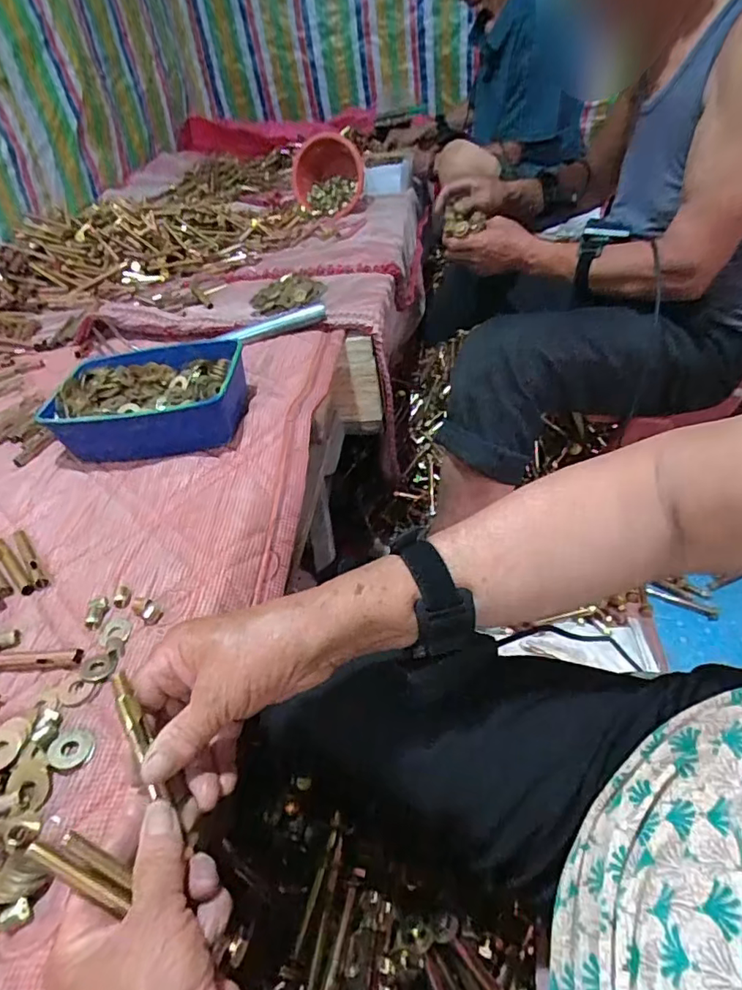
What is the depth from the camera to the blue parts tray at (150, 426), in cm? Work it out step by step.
Edge pixels: (38, 422), (248, 388)
Real size across the view ~ 24.0 cm
Size in pixels = sqrt((248 - 38)**2 + (422 - 388)**2) = 213 px
Focal length ~ 540 px
Depth = focal length * real size / size in pixels = 540 * 24.0 / 213 = 60.8 cm
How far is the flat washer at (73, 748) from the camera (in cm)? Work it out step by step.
Edge pixels: (46, 751), (94, 751)
Real size across the view ~ 3.1 cm
Size in pixels = 94 - 46 = 48 px
Depth = focal length * real size / size in pixels = 540 * 3.1 / 48 = 34.9 cm
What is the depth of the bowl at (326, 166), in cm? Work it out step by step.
Edge pixels: (331, 132), (331, 214)
Real size across the view ~ 19.0 cm
Size in pixels = 214 - 132 = 82 px
Depth = focal length * real size / size in pixels = 540 * 19.0 / 82 = 125.1 cm
